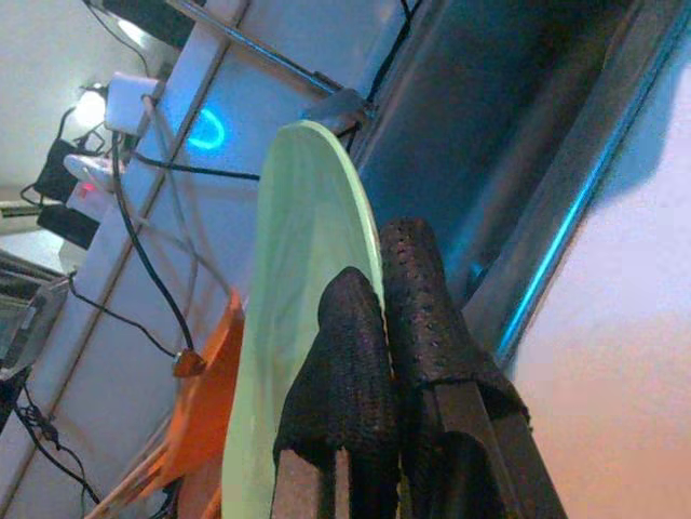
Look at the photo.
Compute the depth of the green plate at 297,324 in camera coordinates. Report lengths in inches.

8.1 in, roughly.

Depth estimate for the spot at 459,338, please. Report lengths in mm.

That's 67 mm.

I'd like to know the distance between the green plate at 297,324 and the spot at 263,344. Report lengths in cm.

That's roughly 3.6 cm.

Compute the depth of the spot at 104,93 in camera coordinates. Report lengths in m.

0.516 m, roughly.

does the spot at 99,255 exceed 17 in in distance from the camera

Yes.

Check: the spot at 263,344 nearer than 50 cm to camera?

Yes.

